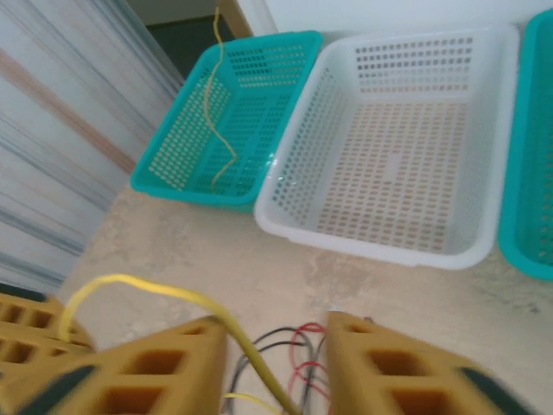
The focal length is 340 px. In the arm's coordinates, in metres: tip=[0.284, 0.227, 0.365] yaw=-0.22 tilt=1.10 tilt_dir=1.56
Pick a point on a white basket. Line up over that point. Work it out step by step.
White basket: at (386, 172)
Going straight down, the gripper lands at: (403, 405)
Gap right in the picture ≈ 0.035 m, after correcting for the viewing angle (in raw pixels, the point is left of the landing spot)
Gap up in the picture ≈ 0.298 m
Picture right, in the arm's axes = (cos(yaw), sin(yaw)) = (cos(-0.22), sin(-0.22)) = (0.976, -0.218)
Picture up, in the arm's axes = (-sin(yaw), cos(yaw)) = (0.218, 0.976)
Move = gap right × picture right + gap up × picture up = 0.035 × (0.976, -0.218) + 0.298 × (0.218, 0.976) = (0.099, 0.283) m
New position = tip + move = (0.284, 0.227) + (0.099, 0.283) = (0.383, 0.510) m
Length of the move = √(0.099² + 0.283²) = 0.300 m
Lined up before the move (within 0.02 m)? 0.300 ≥ 0.02, so no
